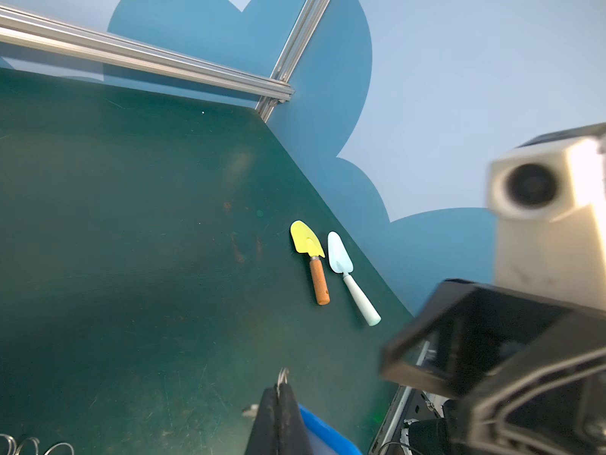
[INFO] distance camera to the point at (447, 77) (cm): 54.7
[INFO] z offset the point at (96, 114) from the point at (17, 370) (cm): 20.7
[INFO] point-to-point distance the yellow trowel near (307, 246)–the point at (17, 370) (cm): 41.4
